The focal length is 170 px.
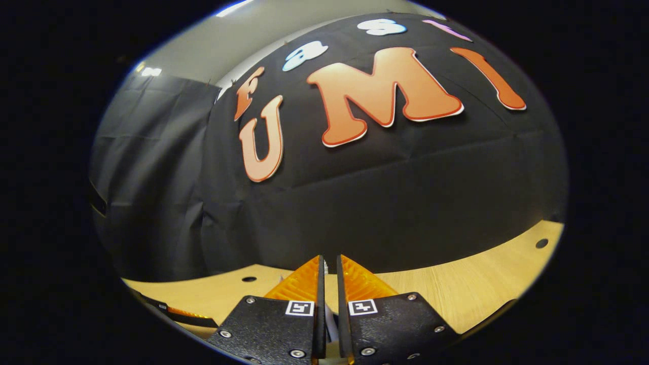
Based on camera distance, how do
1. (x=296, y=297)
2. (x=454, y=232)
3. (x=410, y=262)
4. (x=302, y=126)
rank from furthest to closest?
1. (x=302, y=126)
2. (x=410, y=262)
3. (x=454, y=232)
4. (x=296, y=297)

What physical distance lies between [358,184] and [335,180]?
0.197 ft

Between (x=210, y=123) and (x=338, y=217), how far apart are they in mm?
1039

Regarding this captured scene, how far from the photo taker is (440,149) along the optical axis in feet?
0.857

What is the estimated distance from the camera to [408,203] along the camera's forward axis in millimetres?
305

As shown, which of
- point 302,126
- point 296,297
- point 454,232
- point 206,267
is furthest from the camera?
point 206,267

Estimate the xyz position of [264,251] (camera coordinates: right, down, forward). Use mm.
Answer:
(-250, 293, 582)

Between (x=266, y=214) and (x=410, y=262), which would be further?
(x=266, y=214)

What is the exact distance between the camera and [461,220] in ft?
0.794

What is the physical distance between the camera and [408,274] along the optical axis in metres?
0.314

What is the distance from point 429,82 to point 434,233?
0.392 m

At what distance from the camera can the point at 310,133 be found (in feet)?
1.396

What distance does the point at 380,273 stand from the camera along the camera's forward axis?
0.371 m

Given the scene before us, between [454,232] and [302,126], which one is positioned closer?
[454,232]

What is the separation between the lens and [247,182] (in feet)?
2.012

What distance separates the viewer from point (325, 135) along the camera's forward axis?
0.400m

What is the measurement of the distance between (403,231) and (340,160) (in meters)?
0.237

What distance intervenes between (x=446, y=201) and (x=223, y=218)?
0.886 metres

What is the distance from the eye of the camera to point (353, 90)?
342mm

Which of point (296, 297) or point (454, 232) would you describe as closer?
point (296, 297)

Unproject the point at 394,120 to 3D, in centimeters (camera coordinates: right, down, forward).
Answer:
(14.8, -16.6, 30.7)

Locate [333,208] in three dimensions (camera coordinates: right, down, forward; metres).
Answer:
(0.019, 0.060, 0.407)

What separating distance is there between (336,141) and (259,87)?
1.866ft
